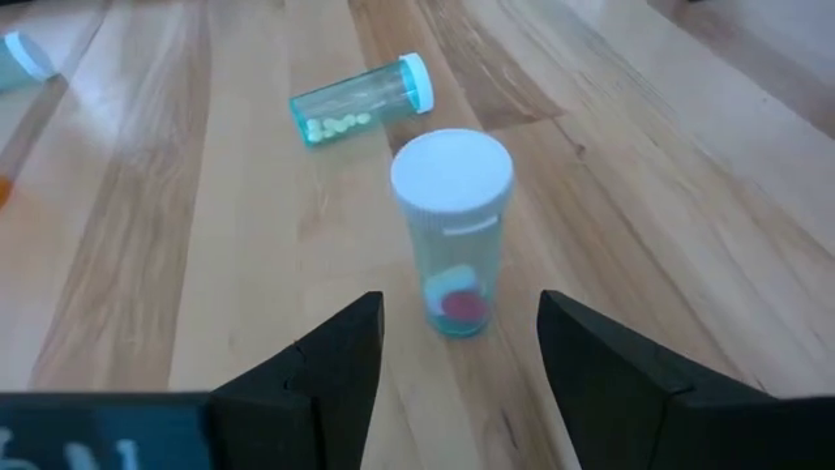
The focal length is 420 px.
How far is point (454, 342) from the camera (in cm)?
13.2
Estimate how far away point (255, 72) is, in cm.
24.5
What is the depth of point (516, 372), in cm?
12.5
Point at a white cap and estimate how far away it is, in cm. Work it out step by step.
Location: (453, 163)
Edge pixels: (392, 179), (512, 179)
Size in the image = 512 − 392 = 120 px
True size ≈ 2.6 cm
Distance = focal length × true size ÷ size in the image = 420 × 2.6 ÷ 120 = 9.1 cm
